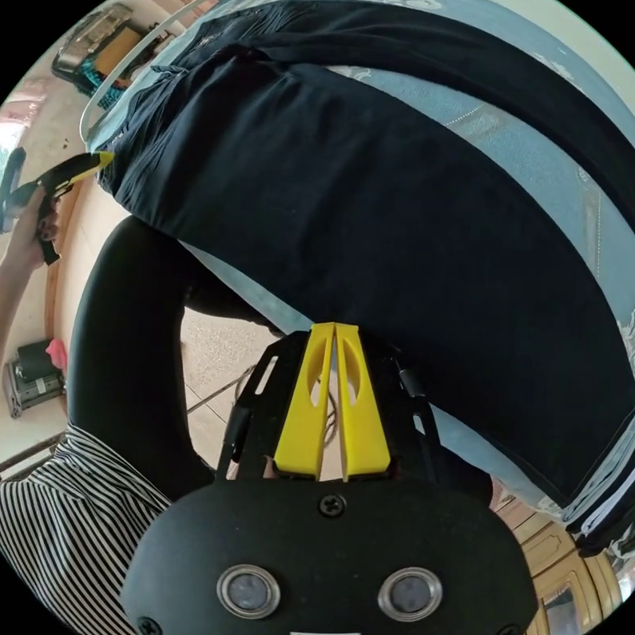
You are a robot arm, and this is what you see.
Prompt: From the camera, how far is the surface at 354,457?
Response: about 2.3 inches

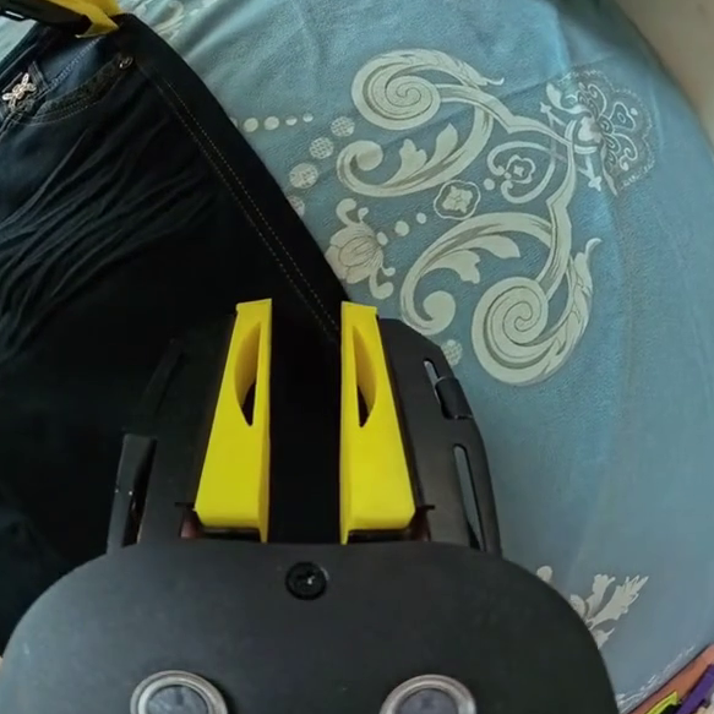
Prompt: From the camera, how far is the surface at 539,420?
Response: about 9.0 inches

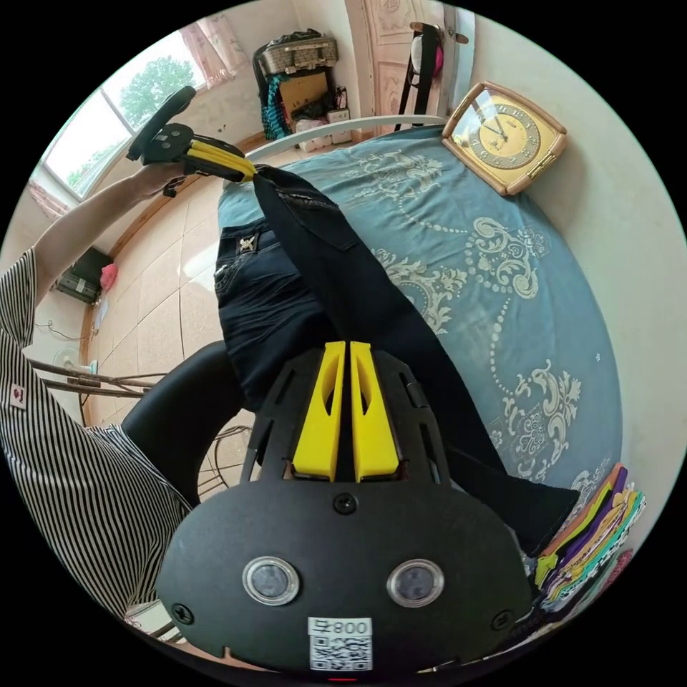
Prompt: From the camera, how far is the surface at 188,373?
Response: about 14.2 inches

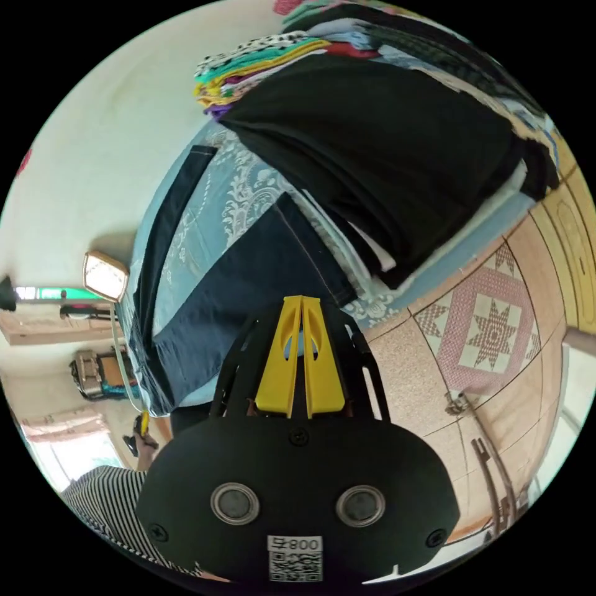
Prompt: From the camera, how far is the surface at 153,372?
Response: about 22.9 inches

